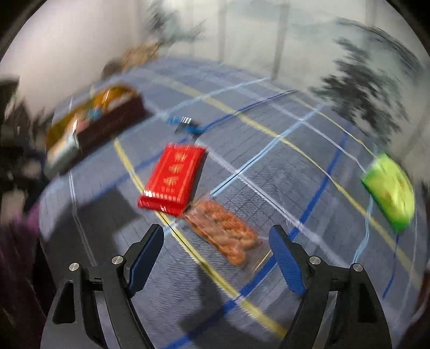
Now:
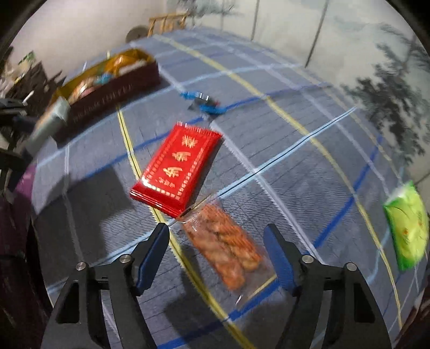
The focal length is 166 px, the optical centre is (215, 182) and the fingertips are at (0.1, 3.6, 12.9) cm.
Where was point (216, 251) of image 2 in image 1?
[216, 234]
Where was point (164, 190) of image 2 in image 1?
[167, 196]
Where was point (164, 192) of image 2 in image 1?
[166, 197]
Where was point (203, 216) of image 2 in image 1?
[202, 208]
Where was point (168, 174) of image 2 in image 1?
[167, 183]
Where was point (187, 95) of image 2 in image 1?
[172, 121]
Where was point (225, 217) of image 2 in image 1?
[219, 206]
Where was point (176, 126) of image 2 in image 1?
[167, 147]
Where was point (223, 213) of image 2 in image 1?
[217, 204]
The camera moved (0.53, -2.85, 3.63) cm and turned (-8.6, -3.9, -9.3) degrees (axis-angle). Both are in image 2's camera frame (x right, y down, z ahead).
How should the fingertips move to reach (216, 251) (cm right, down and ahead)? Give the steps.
Match in image 1: (216, 234)
Lens distortion: small
Without the rotation = (216, 234) rotated by (8.6, 3.9, 9.3) degrees = (221, 208)
Parallax in y = 208 - 251 = -43 px
Pixels from centre = 208 - 182 = 26 px
Depth = (focal length * move down - pixels from centre * move ahead) / parallax = (166 * (-2.85) - 26 * 3.63) / (-43) = (-473.1 - 94.38) / (-43) = -567.48 / (-43) = 13.2 cm
Right of the camera ~ 0.1 cm
Down from the camera ~ 5.9 cm
From the fingertips = (right, down, depth) - fingertips = (0.1, 5.9, 13.2) - (0.1, 3.6, 12.9) = (0.0, 2.3, 0.3) cm
Is that point where the fingertips would close? no
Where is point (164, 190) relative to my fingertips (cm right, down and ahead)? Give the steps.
Match in image 1: (167, 196)
Lens distortion: small
Without the rotation = (167, 196) rotated by (8.6, 3.9, 9.3) degrees = (179, 164)
Parallax in y = 164 - 190 = -26 px
Pixels from centre = 164 - 182 = -18 px
Depth = (focal length * move down - pixels from centre * move ahead) / parallax = (166 * (-2.85) - (-18) * 3.63) / (-26) = (-473.1 - (-65.34)) / (-26) = -407.76 / (-26) = 15.7 cm
Right of the camera = (x - centre x) * depth / focal length = (164 - 215) * 15.7 / 166 = -4.8 cm
Down from the camera = (y - centre y) * depth / focal length = (190 - 182) * 15.7 / 166 = 0.8 cm
From the fingertips = (right, down, depth) - fingertips = (-4.8, 0.8, 15.7) - (0.1, 3.6, 12.9) = (-4.9, -2.8, 2.8) cm
Is that point where the fingertips would close? no
